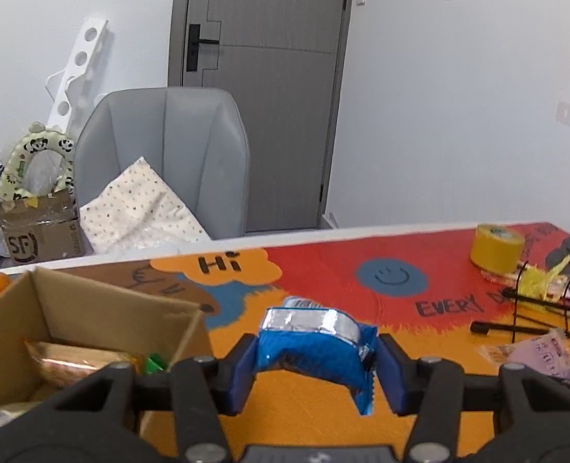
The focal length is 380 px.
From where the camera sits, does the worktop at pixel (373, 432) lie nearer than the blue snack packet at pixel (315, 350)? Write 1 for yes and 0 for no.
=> 0
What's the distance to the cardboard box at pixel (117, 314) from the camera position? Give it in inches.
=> 10.1in
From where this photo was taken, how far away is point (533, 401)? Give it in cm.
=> 7.7cm
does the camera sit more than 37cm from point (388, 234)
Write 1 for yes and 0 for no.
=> 1
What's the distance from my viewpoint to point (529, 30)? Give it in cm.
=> 77.4cm
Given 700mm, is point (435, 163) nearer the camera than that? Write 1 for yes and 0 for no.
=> 0
